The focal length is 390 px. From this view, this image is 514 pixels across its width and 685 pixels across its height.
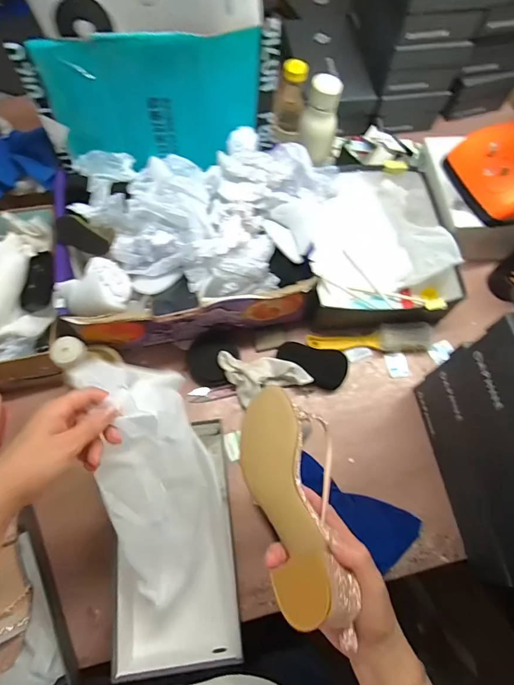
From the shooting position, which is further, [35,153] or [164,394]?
[35,153]

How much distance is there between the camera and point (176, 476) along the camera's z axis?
19.11 inches

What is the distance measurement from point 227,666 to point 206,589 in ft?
0.399

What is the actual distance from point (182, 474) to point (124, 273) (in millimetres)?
339

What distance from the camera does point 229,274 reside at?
23.46 inches

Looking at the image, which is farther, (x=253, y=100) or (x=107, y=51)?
(x=253, y=100)

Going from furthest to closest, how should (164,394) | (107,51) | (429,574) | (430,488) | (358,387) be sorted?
1. (429,574)
2. (358,387)
3. (430,488)
4. (107,51)
5. (164,394)

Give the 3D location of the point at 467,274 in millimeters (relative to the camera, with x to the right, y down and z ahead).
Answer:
(433, -140, 818)

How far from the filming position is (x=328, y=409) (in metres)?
0.682

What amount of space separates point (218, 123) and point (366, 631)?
26.90 inches

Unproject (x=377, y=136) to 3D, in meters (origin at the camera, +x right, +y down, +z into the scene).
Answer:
(0.256, -0.438, 0.847)

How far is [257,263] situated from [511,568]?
1.719 feet

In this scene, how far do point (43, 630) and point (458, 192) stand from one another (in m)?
0.950

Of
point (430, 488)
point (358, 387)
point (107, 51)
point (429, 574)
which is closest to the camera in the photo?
point (107, 51)

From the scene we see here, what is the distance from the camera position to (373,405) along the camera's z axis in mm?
676

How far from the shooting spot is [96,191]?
63.0 centimetres

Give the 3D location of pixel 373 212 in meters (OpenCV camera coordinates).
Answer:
(0.223, -0.248, 0.760)

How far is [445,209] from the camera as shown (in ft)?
2.333

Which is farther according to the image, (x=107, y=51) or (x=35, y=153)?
(x=35, y=153)

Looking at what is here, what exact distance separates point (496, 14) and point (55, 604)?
122.4cm

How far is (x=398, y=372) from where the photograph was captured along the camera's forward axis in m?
0.707

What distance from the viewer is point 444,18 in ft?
2.431

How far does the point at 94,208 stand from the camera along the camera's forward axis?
0.635 meters
